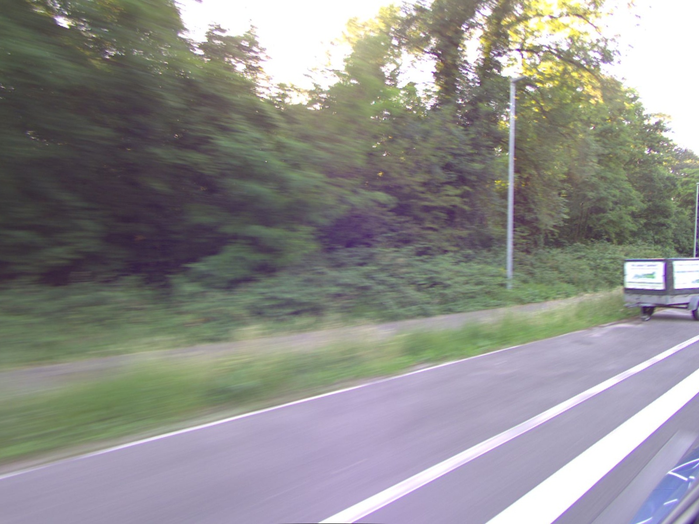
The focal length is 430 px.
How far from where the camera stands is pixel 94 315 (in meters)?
8.09

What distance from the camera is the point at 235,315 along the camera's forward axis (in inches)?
360

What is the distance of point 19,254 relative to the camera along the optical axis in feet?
28.7

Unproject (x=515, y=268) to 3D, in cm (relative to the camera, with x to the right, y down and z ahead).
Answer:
(773, 31, 2053)

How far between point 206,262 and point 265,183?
110 inches

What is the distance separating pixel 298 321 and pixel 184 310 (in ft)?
8.06

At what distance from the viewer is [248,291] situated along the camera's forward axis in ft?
33.7

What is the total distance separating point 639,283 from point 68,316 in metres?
13.8

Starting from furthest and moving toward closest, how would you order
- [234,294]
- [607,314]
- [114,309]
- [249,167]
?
[607,314]
[249,167]
[234,294]
[114,309]

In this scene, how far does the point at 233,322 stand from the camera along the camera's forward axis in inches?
341

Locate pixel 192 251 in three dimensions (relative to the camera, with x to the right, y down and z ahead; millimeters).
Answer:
(-4264, -267, 11619)

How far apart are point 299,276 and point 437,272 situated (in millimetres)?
5051

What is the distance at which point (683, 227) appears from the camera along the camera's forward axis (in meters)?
47.5

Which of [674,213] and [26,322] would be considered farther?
[674,213]

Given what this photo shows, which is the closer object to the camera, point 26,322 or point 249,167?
point 26,322

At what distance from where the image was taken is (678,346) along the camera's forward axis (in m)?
7.81

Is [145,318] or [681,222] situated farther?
[681,222]

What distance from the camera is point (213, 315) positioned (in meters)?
9.16

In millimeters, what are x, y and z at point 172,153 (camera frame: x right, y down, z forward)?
(-4032, -2388, 9718)

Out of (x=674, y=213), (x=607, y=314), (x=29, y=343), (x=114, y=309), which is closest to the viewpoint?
(x=29, y=343)

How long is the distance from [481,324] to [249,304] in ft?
16.6

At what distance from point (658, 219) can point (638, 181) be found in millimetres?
3643

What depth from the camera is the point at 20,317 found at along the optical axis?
7.40 meters
